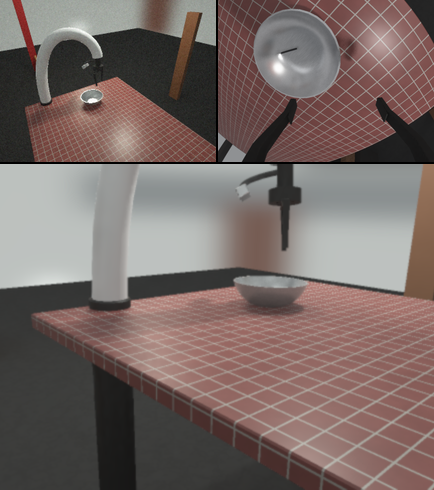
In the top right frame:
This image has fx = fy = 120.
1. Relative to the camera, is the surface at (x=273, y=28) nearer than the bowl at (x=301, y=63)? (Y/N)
Y.
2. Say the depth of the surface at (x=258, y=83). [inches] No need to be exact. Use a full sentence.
The estimated depth of the surface at (x=258, y=83) from the camera is 13 inches.
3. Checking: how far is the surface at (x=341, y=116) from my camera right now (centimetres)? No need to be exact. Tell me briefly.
The depth of the surface at (x=341, y=116) is 34 centimetres.
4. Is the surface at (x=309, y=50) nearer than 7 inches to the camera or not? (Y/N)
N.
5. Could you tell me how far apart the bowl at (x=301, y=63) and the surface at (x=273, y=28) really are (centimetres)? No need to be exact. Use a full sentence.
A straight line from the bowl at (x=301, y=63) to the surface at (x=273, y=28) would be 10 centimetres long.
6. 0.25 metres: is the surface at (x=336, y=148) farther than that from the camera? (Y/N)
Y.
